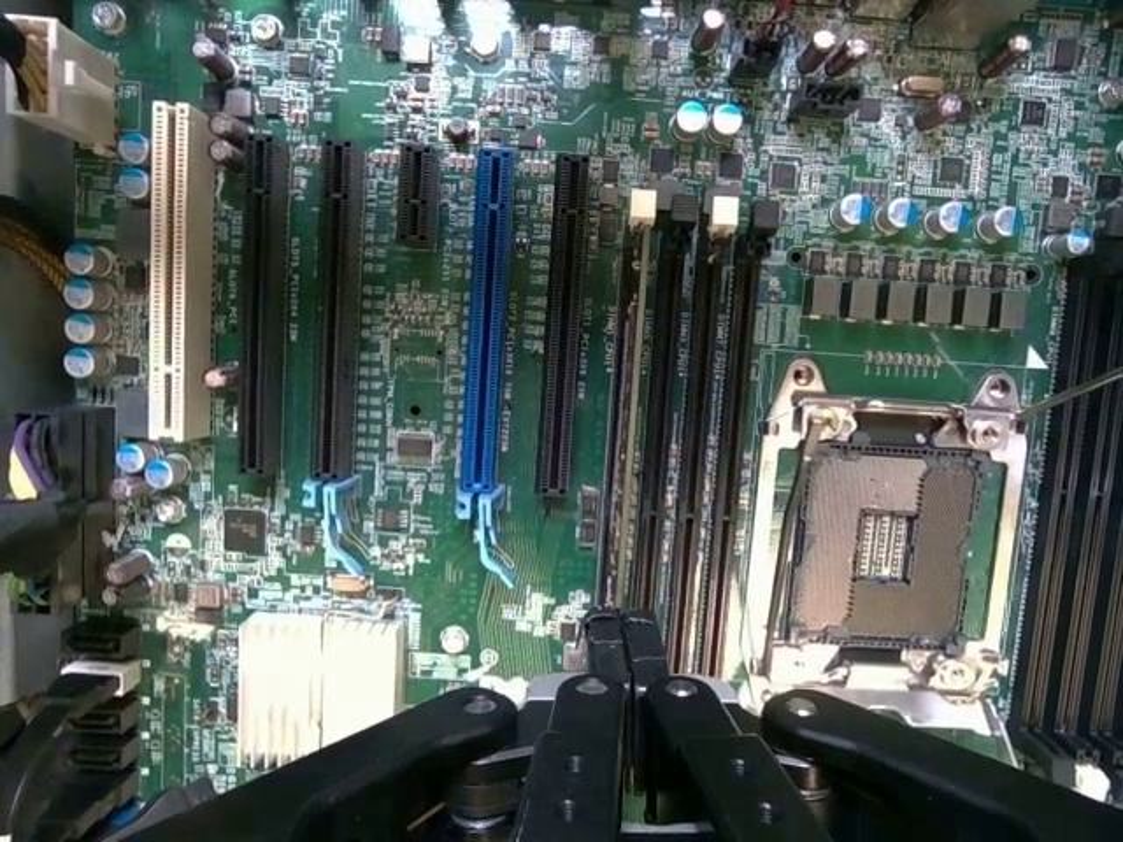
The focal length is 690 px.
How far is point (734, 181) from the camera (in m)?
0.187
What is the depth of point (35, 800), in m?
0.173
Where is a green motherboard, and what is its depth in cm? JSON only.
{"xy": [874, 314], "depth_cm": 18.4}
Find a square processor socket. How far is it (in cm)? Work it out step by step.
Pixel: (879, 579)
Opposite edges: (871, 644), (896, 447)
Size in pixels = √((896 − 871)² + (644 − 447)²) = 199 px
Real size ≈ 5.7 cm
Depth = focal length × real size / size in pixels = 690 × 5.7 / 199 = 19.8 cm
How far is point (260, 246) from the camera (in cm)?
18.3
